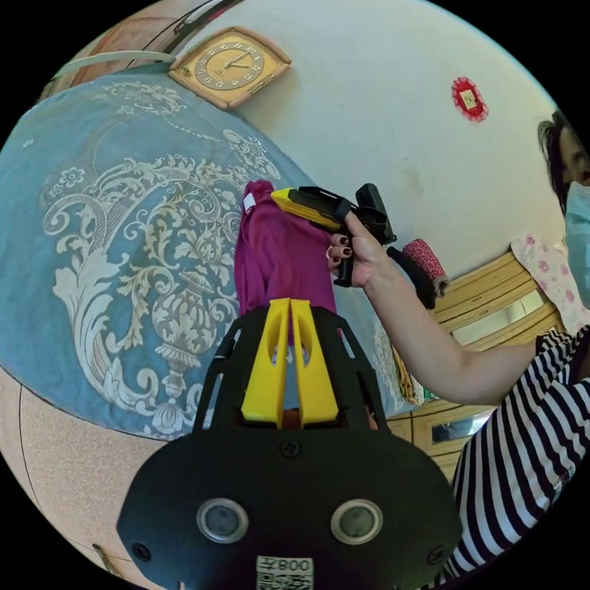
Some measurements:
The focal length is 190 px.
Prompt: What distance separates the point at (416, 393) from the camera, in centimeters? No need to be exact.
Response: 79 cm.

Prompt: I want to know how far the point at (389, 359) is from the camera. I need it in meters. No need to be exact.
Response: 0.83 m.

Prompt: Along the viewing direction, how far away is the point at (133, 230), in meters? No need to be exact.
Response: 0.19 m.

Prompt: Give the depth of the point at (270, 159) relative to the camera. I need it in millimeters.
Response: 700 mm.

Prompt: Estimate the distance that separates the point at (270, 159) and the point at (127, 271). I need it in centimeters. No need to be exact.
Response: 79 cm.

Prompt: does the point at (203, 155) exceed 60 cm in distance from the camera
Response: No.

